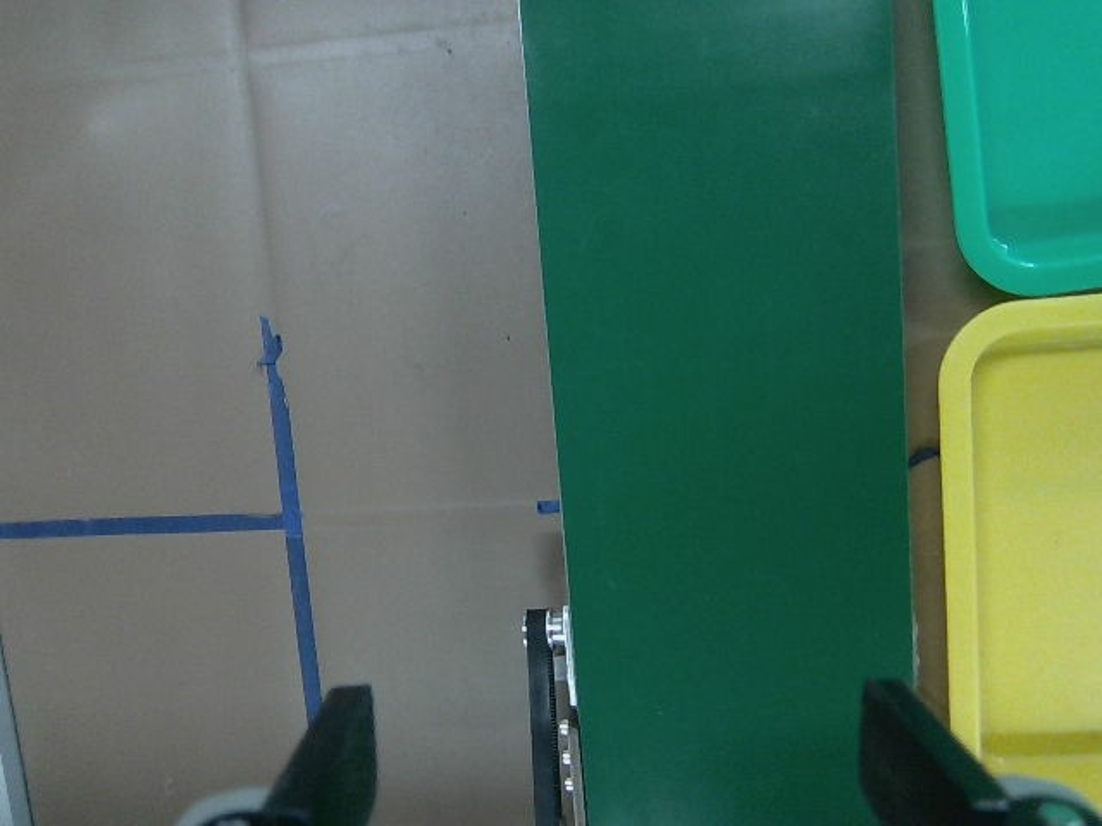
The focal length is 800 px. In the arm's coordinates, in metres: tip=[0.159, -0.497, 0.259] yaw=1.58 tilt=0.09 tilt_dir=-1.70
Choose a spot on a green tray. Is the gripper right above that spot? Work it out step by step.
Green tray: at (1020, 59)
Going straight down, the gripper lands at: (621, 509)
Gap right in the image ≈ 0.191 m
Gap up in the image ≈ 0.204 m
Image right, in the arm's axes = (cos(yaw), sin(yaw)) = (cos(1.58), sin(1.58)) = (-0.009, 1.000)
Image up, in the arm's axes = (-sin(yaw), cos(yaw)) = (-1.000, -0.009)
Move = gap right · image right + gap up · image up = 0.191 · (-0.009, 1.000) + 0.204 · (-1.000, -0.009) = (-0.206, 0.189) m
New position = tip + move = (0.159, -0.497) + (-0.206, 0.189) = (-0.047, -0.308) m
Length of the move = √((-0.206)² + 0.189²) = 0.280 m
Lined up (within 0.02 m)? 0.280 ≥ 0.02, so no
